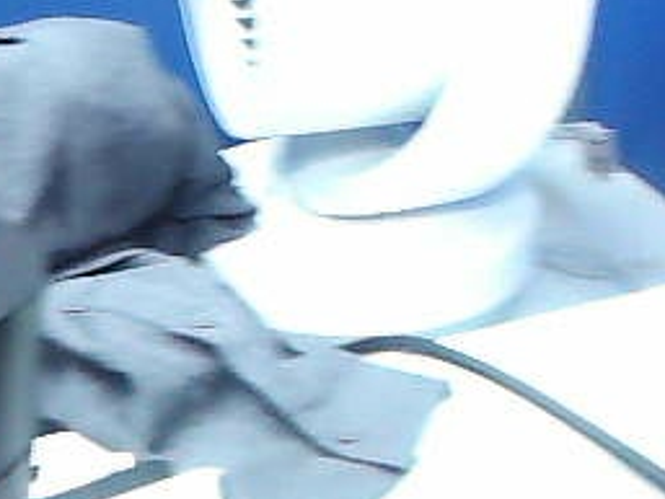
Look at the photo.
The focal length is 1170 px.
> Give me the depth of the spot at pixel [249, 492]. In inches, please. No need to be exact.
17 in.
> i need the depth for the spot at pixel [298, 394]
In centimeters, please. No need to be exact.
48 cm.
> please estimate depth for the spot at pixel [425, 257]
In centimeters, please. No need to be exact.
60 cm.
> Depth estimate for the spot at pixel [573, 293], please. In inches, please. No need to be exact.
26 in.
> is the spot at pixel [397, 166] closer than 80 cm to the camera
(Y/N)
Y.
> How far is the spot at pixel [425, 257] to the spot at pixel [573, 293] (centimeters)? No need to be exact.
10 cm.
